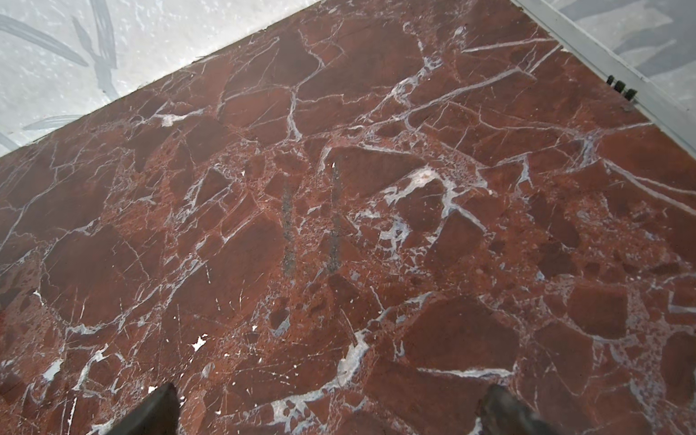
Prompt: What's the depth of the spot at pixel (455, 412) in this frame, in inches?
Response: about 8 inches

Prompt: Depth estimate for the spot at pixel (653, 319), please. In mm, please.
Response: about 200 millimetres

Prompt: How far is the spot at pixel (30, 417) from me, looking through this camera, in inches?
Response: about 10 inches

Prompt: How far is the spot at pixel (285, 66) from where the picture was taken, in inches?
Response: about 15 inches

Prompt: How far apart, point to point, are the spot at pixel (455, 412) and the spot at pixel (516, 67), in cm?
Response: about 29 centimetres

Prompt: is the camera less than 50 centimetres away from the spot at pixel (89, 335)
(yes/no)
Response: yes

